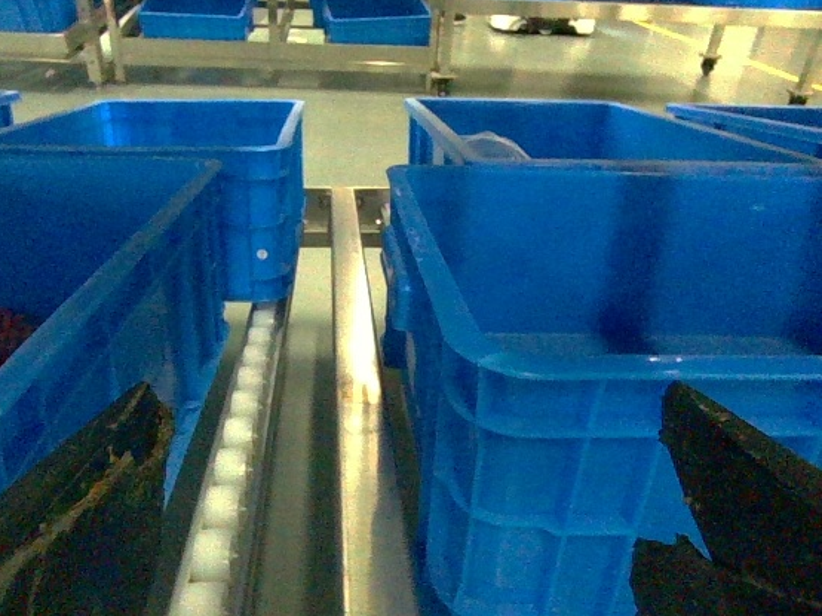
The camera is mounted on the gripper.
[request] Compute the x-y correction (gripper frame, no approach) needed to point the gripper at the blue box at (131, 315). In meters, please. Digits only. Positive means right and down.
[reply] (-0.125, 0.102)
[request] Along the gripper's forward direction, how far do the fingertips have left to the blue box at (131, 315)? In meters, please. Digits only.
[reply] 0.177
